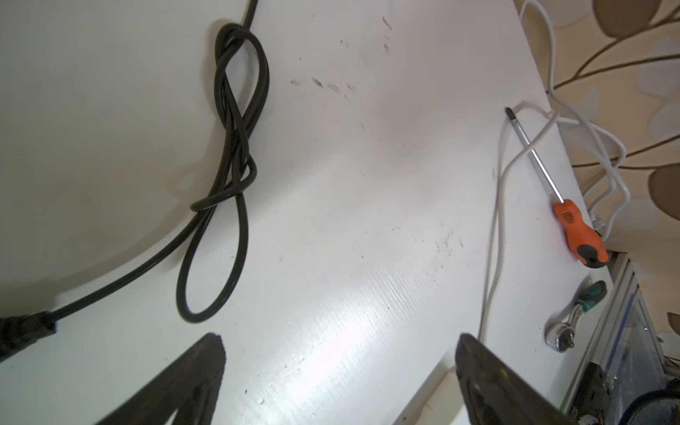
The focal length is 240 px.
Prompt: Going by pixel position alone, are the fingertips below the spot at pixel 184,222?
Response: yes

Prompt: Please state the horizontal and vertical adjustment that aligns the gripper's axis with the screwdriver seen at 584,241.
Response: right 33.7 cm, then down 9.2 cm

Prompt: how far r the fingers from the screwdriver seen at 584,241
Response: roughly 40.8 cm

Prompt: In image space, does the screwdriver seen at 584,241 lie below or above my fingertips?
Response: above

